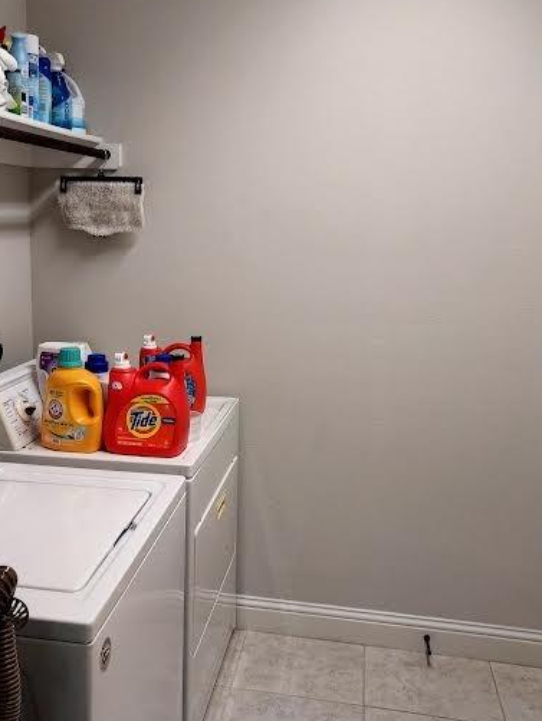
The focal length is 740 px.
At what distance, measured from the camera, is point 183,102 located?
2389 millimetres

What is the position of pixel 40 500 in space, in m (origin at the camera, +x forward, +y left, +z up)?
(1.61, 0.50, -0.30)

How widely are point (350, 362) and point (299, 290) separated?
0.96 feet

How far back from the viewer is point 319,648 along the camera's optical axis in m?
2.60

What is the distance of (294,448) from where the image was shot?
2554mm

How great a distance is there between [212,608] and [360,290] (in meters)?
1.08

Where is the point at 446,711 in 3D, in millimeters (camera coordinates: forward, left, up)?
(2307, -524, -1052)

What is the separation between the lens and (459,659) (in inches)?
101

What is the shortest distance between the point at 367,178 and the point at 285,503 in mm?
1134

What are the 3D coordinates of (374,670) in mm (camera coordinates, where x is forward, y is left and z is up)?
(2491, -336, -1008)

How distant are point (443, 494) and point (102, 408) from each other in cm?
121

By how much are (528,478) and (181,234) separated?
4.59 ft

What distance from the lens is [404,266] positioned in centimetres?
240

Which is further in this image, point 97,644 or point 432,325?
point 432,325

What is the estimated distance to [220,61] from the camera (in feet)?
7.72

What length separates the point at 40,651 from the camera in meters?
1.18

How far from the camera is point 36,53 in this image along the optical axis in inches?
79.0

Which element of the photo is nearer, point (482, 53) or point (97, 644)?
point (97, 644)

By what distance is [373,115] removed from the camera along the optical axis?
91.6 inches

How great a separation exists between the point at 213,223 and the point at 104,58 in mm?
656

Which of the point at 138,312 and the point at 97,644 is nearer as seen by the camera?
the point at 97,644
